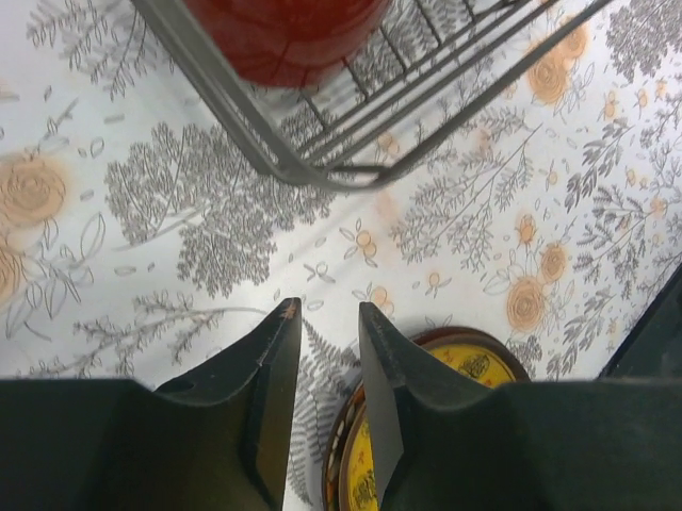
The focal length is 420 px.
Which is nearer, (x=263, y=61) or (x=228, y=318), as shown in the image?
(x=263, y=61)

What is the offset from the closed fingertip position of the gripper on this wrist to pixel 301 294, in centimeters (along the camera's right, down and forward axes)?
(-1.6, 0.1, 8.2)

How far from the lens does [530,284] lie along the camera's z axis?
30.9 centimetres

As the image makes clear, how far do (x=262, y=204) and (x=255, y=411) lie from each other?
6.45 inches

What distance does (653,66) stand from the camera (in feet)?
1.183

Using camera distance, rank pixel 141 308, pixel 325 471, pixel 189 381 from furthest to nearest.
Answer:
pixel 325 471
pixel 141 308
pixel 189 381

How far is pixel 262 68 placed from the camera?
0.172 metres

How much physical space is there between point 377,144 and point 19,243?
186 millimetres

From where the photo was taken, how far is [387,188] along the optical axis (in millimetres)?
252

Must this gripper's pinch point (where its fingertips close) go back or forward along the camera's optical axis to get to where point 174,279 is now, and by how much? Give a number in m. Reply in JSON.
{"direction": "forward", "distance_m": 0.054}

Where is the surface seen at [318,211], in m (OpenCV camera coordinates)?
(-0.008, -0.027, 0.233)

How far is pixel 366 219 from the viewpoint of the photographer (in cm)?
24.7

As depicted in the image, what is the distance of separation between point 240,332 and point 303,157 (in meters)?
0.099

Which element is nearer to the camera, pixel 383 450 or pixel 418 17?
pixel 383 450

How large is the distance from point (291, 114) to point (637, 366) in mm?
380

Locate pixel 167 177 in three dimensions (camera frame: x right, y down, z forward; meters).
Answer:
(-0.079, -0.039, 0.199)

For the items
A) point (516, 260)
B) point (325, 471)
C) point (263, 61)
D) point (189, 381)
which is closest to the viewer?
point (189, 381)

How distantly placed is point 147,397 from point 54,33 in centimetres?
20.6

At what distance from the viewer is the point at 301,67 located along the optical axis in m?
0.176

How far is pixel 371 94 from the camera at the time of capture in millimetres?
244

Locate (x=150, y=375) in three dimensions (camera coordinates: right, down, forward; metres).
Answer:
(-0.088, 0.056, 0.201)

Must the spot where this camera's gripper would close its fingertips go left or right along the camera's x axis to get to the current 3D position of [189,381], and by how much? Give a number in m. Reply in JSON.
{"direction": "left", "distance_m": 0.025}

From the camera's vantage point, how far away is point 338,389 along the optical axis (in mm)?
245

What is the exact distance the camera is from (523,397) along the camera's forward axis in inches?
1.30

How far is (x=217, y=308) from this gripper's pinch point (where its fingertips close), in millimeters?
86

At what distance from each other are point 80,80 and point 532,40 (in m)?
0.291

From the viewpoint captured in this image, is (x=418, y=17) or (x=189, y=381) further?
(x=418, y=17)
